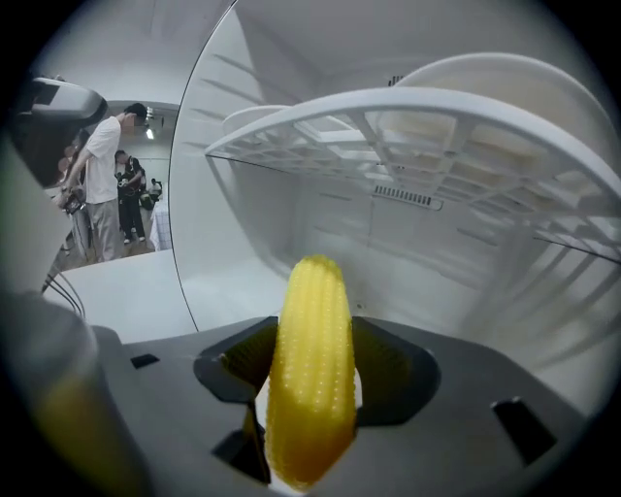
[request] Which object lies further away from the lens, the spot at pixel (370, 229) or the spot at pixel (297, 235)?
A) the spot at pixel (297, 235)
B) the spot at pixel (370, 229)
[reply] A
[request] the depth at the spot at pixel (338, 141)?
A) 599 mm
B) 143 mm
C) 70 mm
D) 293 mm
[reply] C
[request] From where this photo was taken, how far away is the spot at pixel (331, 219)?
A) 422 mm
B) 76 mm
C) 135 mm
D) 238 mm
[reply] D
[request] How far is the spot at pixel (207, 202) from where the picture was taken?
A) 700 mm
B) 153 mm
C) 71 mm
D) 327 mm
[reply] B
[request] Tell me the distance from the viewpoint to the spot at pixel (303, 235).
A) 132 mm
B) 276 mm
[reply] B
